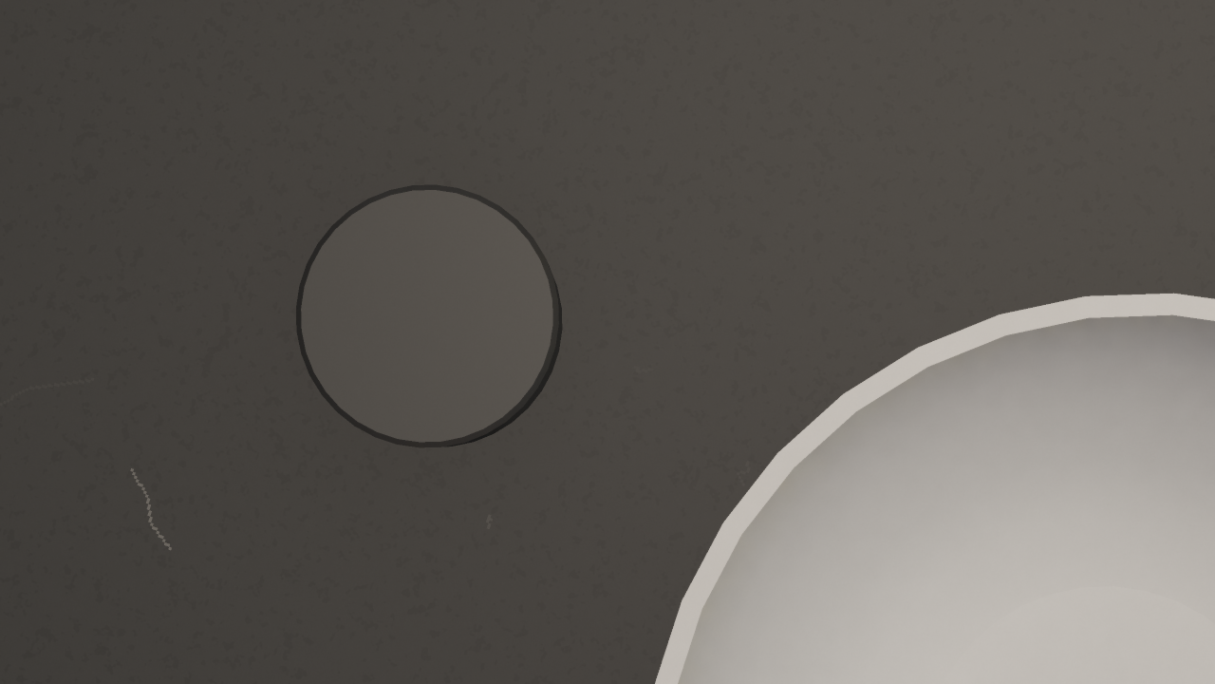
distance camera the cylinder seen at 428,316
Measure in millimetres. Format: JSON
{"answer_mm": 480}

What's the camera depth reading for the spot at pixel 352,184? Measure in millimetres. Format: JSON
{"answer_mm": 508}

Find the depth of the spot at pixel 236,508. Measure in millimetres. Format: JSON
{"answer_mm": 507}

